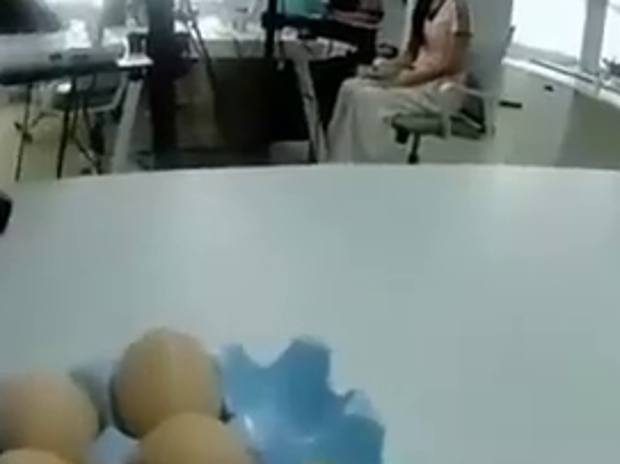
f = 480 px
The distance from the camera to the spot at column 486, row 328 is 29 cm.
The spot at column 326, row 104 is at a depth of 218 cm.
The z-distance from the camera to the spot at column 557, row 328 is 30 cm.
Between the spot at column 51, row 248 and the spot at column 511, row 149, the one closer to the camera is the spot at column 51, row 248.
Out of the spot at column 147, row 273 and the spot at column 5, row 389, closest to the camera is the spot at column 5, row 389.
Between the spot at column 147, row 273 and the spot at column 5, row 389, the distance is 16 cm.
